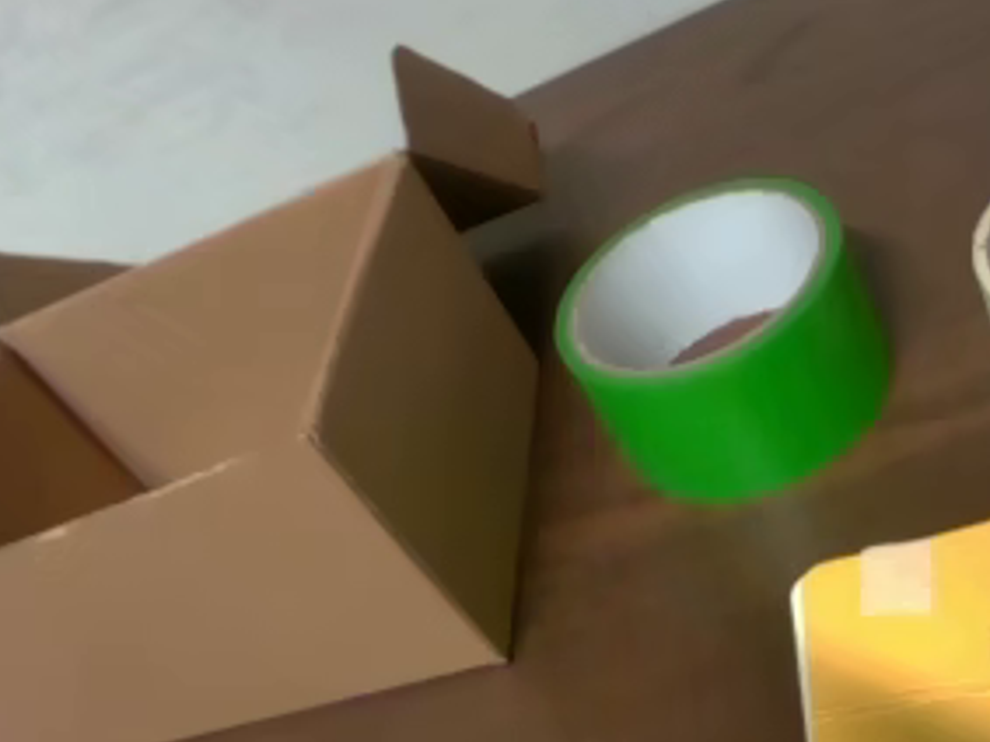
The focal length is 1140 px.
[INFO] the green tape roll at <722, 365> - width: 8 centimetres
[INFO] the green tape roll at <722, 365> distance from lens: 30 centimetres
